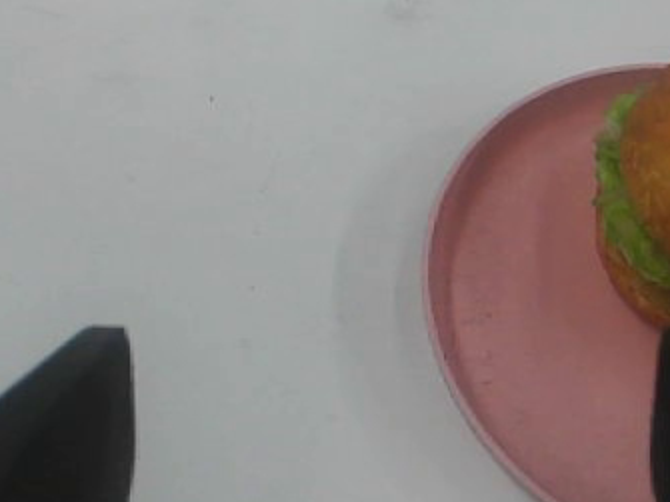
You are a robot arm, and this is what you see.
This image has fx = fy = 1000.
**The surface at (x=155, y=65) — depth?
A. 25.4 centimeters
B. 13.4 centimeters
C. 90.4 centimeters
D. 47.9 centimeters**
D

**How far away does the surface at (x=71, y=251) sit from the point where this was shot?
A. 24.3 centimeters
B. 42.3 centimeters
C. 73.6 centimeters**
B

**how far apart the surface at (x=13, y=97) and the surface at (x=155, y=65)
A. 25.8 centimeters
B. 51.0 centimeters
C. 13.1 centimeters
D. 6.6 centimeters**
D

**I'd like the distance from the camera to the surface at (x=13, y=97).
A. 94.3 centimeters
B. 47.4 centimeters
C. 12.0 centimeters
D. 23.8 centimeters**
B

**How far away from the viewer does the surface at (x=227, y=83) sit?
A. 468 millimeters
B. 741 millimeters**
A

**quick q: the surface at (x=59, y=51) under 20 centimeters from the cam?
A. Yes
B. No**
B

